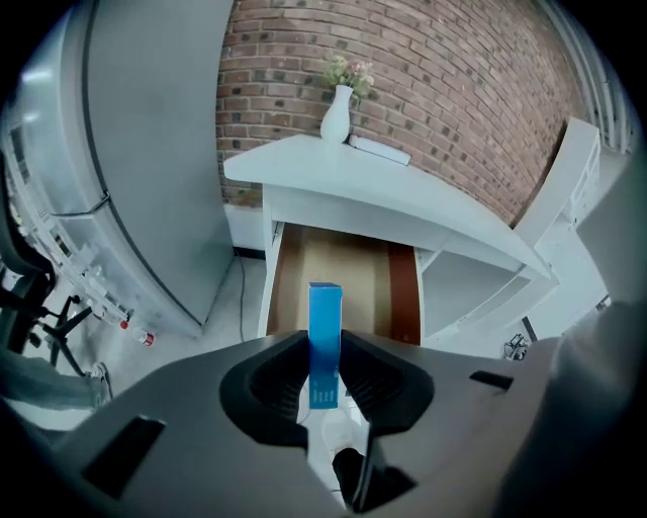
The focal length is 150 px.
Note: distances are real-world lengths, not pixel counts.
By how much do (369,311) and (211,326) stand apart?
82.9 cm

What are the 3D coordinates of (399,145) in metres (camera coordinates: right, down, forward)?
(0.359, -0.545, 0.598)

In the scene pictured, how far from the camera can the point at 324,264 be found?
0.392 m

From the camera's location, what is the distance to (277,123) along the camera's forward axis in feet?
1.762

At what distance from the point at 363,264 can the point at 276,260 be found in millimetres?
236

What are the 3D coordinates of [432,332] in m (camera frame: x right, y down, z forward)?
(0.637, 0.444, 0.754)

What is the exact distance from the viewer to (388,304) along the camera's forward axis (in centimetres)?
37.6

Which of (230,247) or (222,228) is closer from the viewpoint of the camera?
(222,228)

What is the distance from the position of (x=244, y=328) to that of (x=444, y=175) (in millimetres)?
1404

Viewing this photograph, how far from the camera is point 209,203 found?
0.599m

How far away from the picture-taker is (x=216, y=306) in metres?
0.757

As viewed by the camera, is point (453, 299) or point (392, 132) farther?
point (453, 299)

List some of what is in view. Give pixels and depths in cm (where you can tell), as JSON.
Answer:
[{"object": "drawer", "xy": [353, 278], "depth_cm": 39.0}, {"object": "desk", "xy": [385, 197]}, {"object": "book", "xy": [378, 150], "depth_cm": 49.6}, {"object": "blue box", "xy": [326, 344], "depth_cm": 9.7}, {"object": "vase", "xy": [336, 114]}, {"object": "brick wall", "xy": [455, 90]}]

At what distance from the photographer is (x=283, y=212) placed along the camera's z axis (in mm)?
227

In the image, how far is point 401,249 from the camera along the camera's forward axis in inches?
14.68

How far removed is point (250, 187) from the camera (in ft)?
2.377

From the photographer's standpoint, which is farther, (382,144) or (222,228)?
(222,228)

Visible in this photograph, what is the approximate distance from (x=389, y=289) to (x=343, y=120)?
2.037 ft
